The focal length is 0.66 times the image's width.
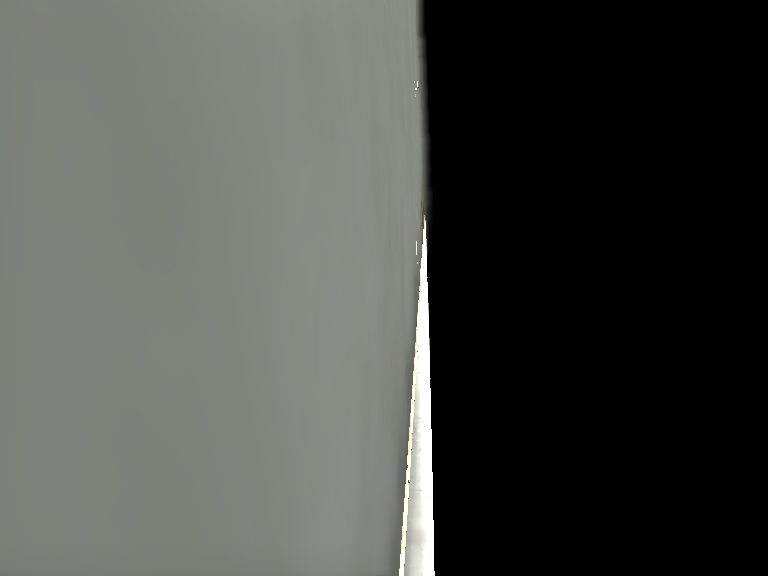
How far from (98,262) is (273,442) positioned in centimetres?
18.0

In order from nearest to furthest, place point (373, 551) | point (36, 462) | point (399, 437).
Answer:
point (36, 462), point (373, 551), point (399, 437)

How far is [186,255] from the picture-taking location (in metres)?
0.205

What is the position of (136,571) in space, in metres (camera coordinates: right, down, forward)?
(-0.080, 0.092, 0.165)

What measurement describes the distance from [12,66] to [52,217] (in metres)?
0.037

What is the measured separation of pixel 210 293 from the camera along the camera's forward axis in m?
0.225

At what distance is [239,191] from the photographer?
26.1cm

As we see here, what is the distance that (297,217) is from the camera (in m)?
0.367

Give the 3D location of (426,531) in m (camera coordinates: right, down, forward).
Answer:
(0.103, 0.593, 1.245)

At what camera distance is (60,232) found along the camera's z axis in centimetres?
13.7

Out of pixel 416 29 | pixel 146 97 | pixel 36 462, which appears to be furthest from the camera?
pixel 416 29

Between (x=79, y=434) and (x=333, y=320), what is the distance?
1.115 feet

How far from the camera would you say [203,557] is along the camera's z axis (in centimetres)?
21.1

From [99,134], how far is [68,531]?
11.2 centimetres

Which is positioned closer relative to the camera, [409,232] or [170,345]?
[170,345]

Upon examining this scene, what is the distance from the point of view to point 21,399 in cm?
12.2

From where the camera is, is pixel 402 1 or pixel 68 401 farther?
pixel 402 1

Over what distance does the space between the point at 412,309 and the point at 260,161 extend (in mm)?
1530

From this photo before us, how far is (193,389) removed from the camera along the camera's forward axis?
0.207 metres

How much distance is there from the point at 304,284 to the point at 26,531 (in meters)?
0.266

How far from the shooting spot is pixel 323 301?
0.441 metres

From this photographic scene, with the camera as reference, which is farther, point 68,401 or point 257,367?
point 257,367

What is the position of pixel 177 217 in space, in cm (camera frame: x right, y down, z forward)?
(-8.0, -2.7, 19.8)
